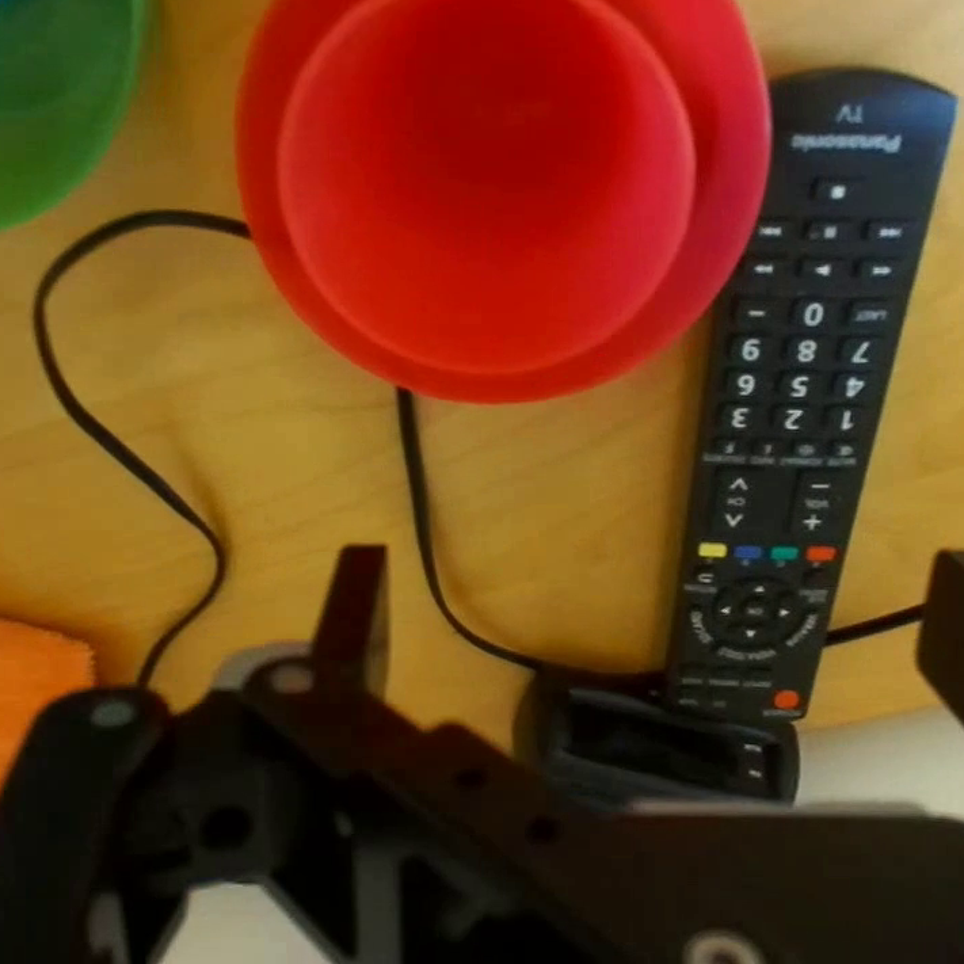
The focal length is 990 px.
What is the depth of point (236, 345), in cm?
31.3
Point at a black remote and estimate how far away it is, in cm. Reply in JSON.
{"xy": [812, 304], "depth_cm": 26.8}
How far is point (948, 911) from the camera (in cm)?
8.4
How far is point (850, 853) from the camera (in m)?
0.091
